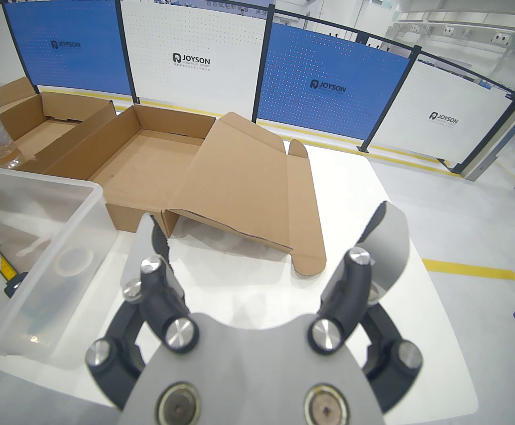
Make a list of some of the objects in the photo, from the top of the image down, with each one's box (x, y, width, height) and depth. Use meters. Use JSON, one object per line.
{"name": "white partition panel", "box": [122, 1, 144, 117], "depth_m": 1.977}
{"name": "blue partition panel", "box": [258, 23, 150, 116], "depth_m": 2.005}
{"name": "white partition panel", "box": [372, 61, 139, 102], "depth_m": 2.032}
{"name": "open brown cardboard box", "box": [44, 105, 282, 170], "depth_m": 0.363}

